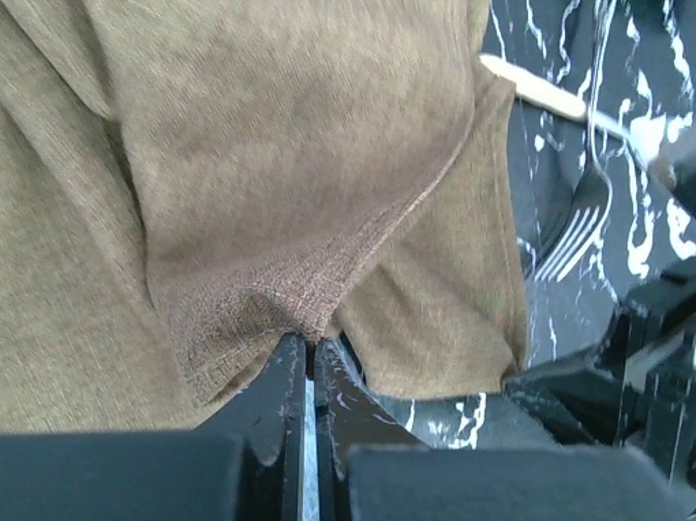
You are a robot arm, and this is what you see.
Looking at this photo, what's the depth of the pale-handled utensil? [cm] A rough figure will do. Answer in a sentence. (Use "absent" if it's out of view.)
That's 30 cm.
